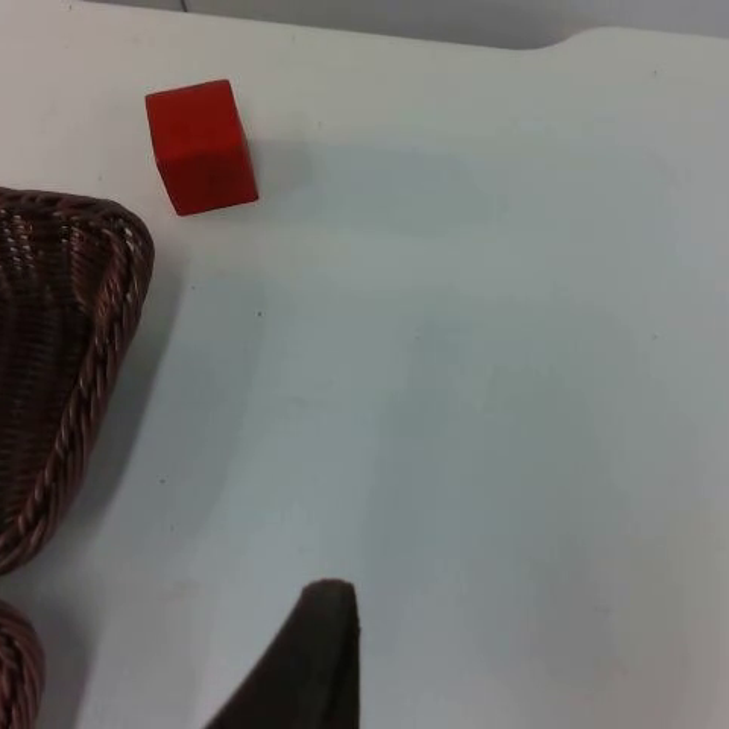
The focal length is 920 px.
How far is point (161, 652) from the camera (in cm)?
42.9
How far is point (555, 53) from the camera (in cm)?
59.2
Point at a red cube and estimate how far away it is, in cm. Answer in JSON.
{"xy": [202, 152], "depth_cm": 50.4}
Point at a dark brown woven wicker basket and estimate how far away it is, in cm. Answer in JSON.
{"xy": [32, 280], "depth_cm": 49.4}
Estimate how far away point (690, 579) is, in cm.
43.4
